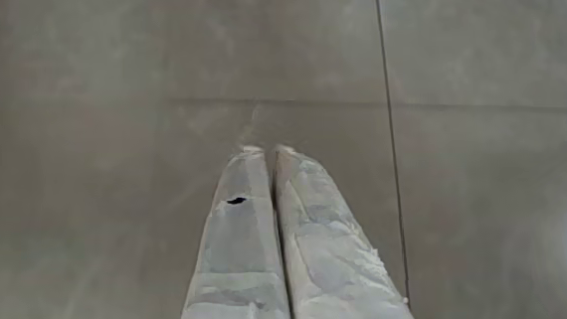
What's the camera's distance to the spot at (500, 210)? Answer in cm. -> about 85.1 centimeters
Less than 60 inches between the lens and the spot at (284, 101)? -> yes
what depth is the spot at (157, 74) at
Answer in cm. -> about 93.5 centimeters
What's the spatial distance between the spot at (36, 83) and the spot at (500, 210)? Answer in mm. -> about 652 millimeters
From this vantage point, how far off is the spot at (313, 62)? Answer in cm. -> about 96.6 centimeters
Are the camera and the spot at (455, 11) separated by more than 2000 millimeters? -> no
